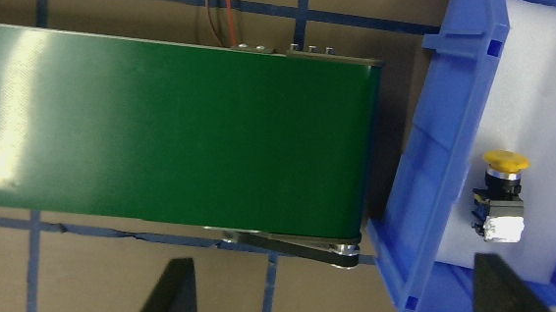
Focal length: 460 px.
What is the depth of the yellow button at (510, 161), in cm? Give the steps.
Actual span ≈ 3.6 cm
Opposite edges: (487, 161), (528, 161)
Apparent span = 528 − 487 = 41 px
Depth = focal length × actual span ÷ apparent span = 460 × 3.6 ÷ 41 = 40.4 cm
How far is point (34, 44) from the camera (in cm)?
35.5
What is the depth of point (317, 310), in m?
0.481
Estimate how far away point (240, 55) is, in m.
0.362
